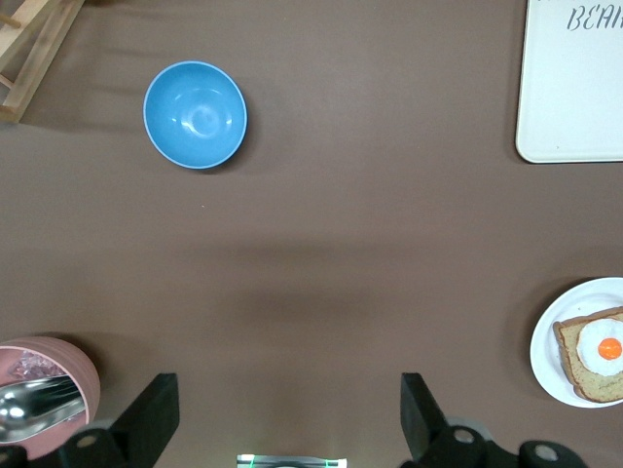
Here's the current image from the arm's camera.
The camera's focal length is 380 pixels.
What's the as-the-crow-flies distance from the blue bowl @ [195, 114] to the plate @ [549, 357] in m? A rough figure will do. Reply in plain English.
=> The distance separating the blue bowl and the plate is roughly 0.66 meters.
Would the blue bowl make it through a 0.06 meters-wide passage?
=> No.
